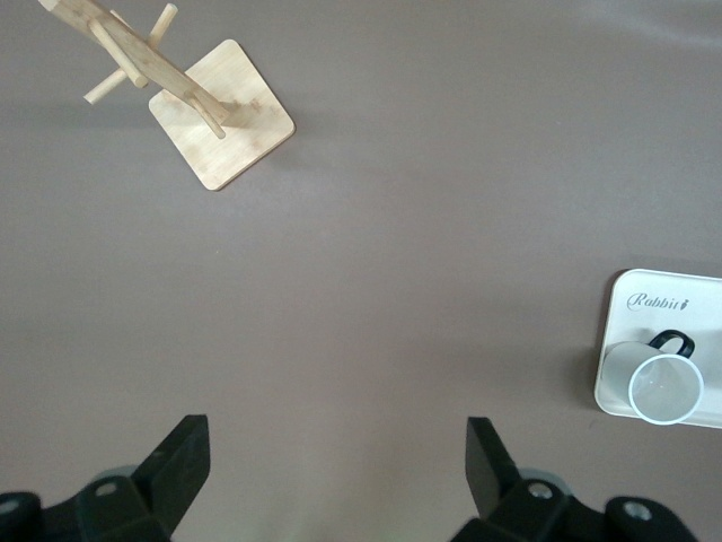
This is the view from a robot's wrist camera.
How far is the surface at x=28, y=248 located from the cup located at x=666, y=386? Reply in plain English. Answer: Roughly 97.2cm in a straight line.
How far apart, point to point, are the surface at x=529, y=513 and the surface at x=625, y=353? Reply in plain English. Answer: My estimate is 61.7cm.
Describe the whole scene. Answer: A plain grey surface holds a light wooden stand with pegs at the upper left and a white tray at the right. A white mug with a black handle sits on the tray, which has the word "Rabbit" on it. Two black gripper fingers reach in from the bottom edge.
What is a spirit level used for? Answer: It checks whether a surface is perfectly horizontal or vertical.
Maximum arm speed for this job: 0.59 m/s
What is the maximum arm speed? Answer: 0.59 m/s
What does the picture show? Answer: A gripper's two black fingers are over a grey surface with a wooden peg stand and a white mug on a white tray.
Could you estimate how far the cup located at x=666, y=386 is from the camera? Reply in plain English. Answer: 62.3cm from the camera.
